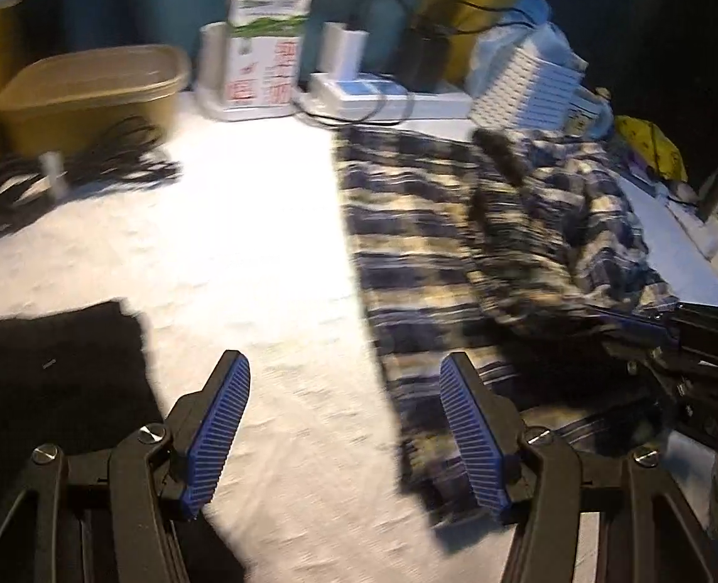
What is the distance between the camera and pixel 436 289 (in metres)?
0.210

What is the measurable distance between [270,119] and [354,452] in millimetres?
287

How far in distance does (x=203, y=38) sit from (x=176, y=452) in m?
0.348

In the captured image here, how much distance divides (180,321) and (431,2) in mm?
385

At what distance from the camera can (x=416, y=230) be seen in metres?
0.241

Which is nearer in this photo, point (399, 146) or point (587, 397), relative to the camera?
point (587, 397)

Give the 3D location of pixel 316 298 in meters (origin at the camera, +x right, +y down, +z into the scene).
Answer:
(-0.022, 0.004, 0.201)

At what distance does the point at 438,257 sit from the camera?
228 millimetres

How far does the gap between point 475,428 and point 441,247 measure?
161 mm

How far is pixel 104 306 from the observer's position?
156 mm

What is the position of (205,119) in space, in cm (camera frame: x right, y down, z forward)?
(-13.5, -15.0, 29.5)

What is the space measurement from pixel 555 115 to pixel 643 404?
1.137 ft

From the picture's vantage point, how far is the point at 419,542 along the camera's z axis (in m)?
0.136

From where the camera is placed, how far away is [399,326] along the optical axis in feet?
0.619

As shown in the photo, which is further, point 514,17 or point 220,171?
point 514,17

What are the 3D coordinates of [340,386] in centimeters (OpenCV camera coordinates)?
(-0.8, 4.4, 17.3)

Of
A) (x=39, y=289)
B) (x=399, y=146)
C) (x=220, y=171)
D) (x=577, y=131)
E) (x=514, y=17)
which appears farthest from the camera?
(x=577, y=131)

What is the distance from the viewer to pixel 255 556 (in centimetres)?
11.8

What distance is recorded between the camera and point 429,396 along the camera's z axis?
0.164m

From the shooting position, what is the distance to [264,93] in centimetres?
29.5

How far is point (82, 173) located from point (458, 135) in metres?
0.352

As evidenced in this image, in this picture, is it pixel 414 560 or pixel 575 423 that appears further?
pixel 575 423

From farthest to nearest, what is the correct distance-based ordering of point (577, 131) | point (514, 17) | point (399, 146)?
point (577, 131) > point (514, 17) > point (399, 146)
